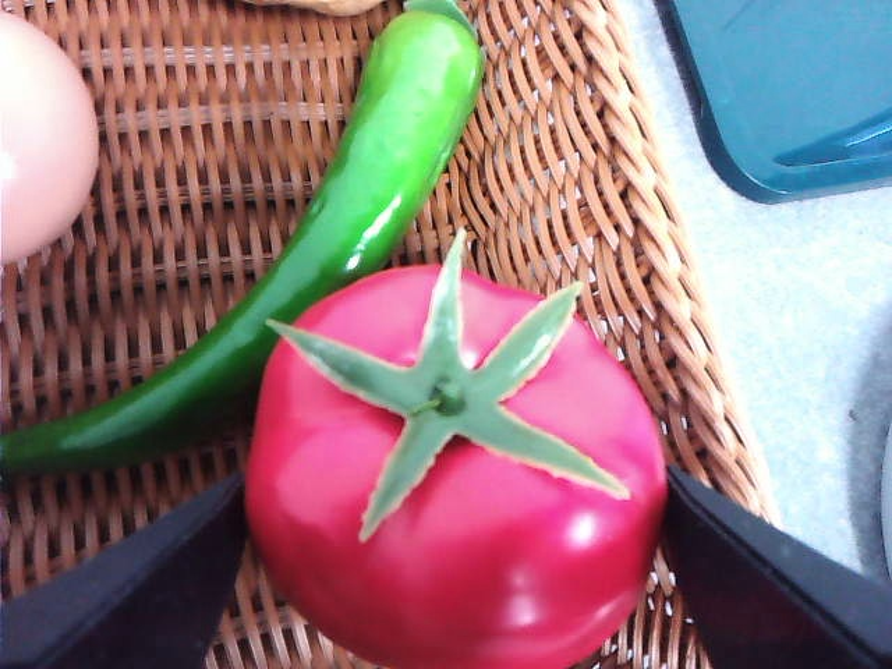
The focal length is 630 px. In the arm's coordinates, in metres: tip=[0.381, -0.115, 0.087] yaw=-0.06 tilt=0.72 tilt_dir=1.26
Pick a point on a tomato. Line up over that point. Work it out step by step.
Tomato: pixel (453, 475)
Where the gripper would land: (461, 487)
Offset right in the picture ≈ -0.007 m
Offset up in the picture ≈ 0.000 m
Picture right, in the arm's axes = (cos(yaw), sin(yaw)) = (cos(-0.06), sin(-0.06)) = (0.998, -0.060)
Picture up, in the arm's axes = (-sin(yaw), cos(yaw)) = (0.060, 0.998)
Move = offset right × picture right + offset up × picture up = -0.007 × (0.998, -0.060) + 0.000 × (0.060, 0.998) = (-0.007, 0.000) m
Goal = tip + move = (0.381, -0.115) + (-0.007, 0.000) = (0.374, -0.115) m
Distance to move = √((-0.007)² + 0.000²) = 0.007 m
Already lined up (within 0.02 m)? 0.007 < 0.02, so yes
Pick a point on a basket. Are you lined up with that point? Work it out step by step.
Basket: pixel (600, 183)
Where the gripper would land: (461, 487)
Offset right in the picture ≈ 0.035 m
Offset up in the picture ≈ 0.073 m
Picture right, in the arm's axes = (cos(yaw), sin(yaw)) = (cos(-0.06), sin(-0.06)) = (0.998, -0.060)
Picture up, in the arm's axes = (-sin(yaw), cos(yaw)) = (0.060, 0.998)
Move = offset right × picture right + offset up × picture up = 0.035 × (0.998, -0.060) + 0.073 × (0.060, 0.998) = (0.039, 0.071) m
Goal = tip + move = (0.381, -0.115) + (0.039, 0.071) = (0.420, -0.044) m
Distance to move = √(0.039² + 0.071²) = 0.081 m
Lined up (within 0.02 m)? 0.081 ≥ 0.02, so no
